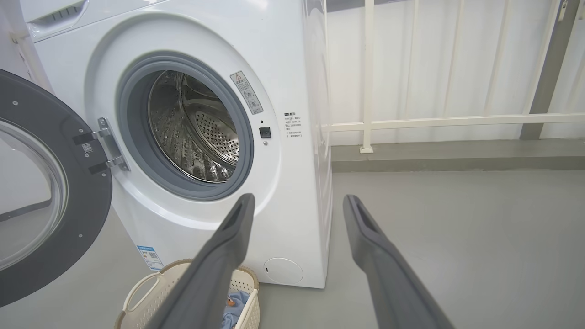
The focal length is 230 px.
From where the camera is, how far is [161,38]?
41.2 centimetres

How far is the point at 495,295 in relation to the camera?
559 millimetres

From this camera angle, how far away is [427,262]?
0.685 meters

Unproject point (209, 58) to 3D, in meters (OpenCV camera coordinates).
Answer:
(-0.150, -0.228, 0.413)

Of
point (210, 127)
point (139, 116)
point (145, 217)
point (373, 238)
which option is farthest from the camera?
point (210, 127)

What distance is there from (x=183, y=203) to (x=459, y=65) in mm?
1388

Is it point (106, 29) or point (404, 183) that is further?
point (404, 183)

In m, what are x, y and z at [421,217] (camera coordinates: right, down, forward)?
(0.511, 0.139, 0.875)

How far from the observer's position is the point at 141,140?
569 mm

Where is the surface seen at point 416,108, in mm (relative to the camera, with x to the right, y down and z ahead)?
(696, -405, 1234)

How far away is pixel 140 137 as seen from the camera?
0.570m

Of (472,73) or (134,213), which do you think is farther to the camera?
(472,73)

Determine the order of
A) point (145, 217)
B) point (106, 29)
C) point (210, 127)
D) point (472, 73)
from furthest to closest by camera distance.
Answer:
point (472, 73) → point (210, 127) → point (145, 217) → point (106, 29)

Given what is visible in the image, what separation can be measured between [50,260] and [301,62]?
2.176 feet

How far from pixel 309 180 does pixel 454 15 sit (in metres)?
1.197

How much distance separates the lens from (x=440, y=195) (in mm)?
985

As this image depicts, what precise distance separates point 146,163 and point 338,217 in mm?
701

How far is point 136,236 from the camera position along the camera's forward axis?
688mm

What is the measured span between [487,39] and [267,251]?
137.9 centimetres

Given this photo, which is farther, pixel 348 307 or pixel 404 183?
pixel 404 183

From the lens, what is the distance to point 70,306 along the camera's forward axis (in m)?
0.691

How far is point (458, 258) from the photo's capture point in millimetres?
679

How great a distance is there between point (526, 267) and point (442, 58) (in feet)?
3.264
